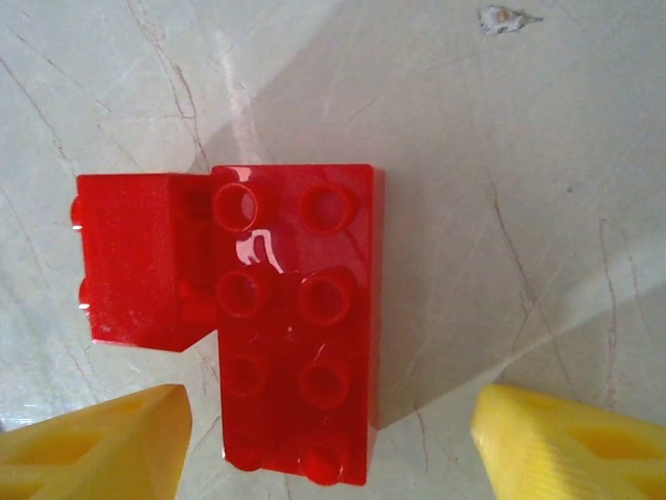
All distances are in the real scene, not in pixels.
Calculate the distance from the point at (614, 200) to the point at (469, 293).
That's roughly 1.3 inches.

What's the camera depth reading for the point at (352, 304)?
Approximately 2.9 inches.

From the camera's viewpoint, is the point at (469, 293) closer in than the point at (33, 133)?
Yes

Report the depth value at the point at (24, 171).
Estimated at 4.4 inches.

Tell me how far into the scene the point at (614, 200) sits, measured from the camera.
It's 3.1 inches away.

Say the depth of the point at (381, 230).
Around 3.4 inches.

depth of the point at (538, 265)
Estimated at 3.3 inches.

